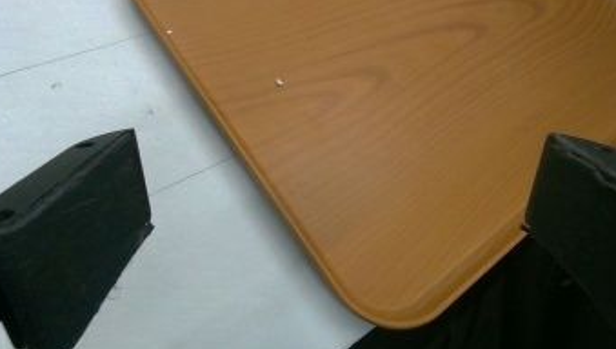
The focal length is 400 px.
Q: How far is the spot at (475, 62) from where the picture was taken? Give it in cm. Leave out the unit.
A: 26.7
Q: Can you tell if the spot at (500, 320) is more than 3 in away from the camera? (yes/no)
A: yes
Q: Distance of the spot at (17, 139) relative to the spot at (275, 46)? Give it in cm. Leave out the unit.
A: 13.9
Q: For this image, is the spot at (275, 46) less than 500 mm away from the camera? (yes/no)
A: yes
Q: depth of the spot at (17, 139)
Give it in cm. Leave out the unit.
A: 17.8
